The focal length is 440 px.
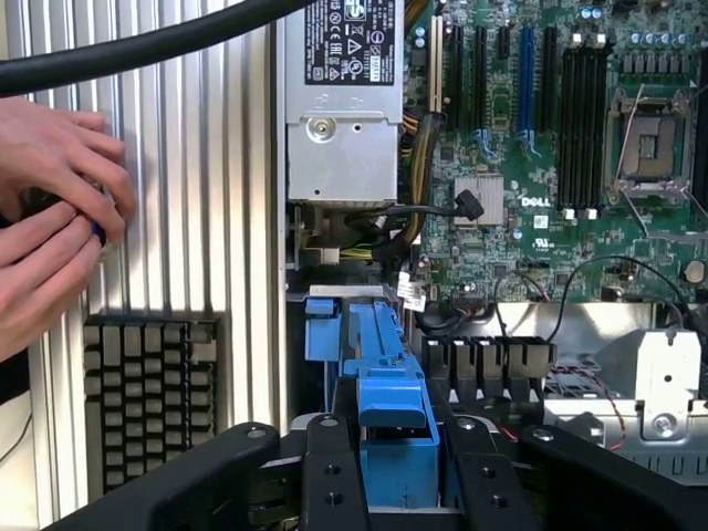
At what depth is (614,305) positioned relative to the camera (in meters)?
0.42

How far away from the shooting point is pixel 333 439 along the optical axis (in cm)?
9.9

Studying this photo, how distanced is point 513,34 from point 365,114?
0.23 m

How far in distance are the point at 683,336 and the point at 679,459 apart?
9.8 centimetres

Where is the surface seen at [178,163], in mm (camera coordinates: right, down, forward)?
(-168, -103, 417)

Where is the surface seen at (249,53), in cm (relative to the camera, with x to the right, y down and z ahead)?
(-9.8, -20.3, 40.6)

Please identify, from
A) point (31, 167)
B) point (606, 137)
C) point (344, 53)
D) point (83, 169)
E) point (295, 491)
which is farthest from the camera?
point (606, 137)

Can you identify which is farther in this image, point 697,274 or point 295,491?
point 697,274

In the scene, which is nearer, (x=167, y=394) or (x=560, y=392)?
(x=560, y=392)

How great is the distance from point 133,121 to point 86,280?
161 mm

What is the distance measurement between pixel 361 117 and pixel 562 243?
0.841 ft

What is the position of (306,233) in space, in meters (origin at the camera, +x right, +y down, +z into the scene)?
(-0.031, -0.024, 0.294)

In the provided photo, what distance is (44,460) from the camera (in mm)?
445

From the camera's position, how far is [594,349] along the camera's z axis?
42.6 cm

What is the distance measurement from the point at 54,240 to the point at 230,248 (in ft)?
0.47

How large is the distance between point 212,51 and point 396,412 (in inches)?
16.07

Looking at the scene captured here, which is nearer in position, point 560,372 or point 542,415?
point 542,415

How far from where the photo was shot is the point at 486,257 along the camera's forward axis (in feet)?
1.33

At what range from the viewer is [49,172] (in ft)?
1.10

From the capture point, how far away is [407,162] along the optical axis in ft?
1.20

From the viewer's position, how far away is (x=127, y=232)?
0.42 m

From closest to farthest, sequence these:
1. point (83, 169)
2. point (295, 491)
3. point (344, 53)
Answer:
point (295, 491) < point (344, 53) < point (83, 169)

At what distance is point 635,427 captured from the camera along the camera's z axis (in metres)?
0.34
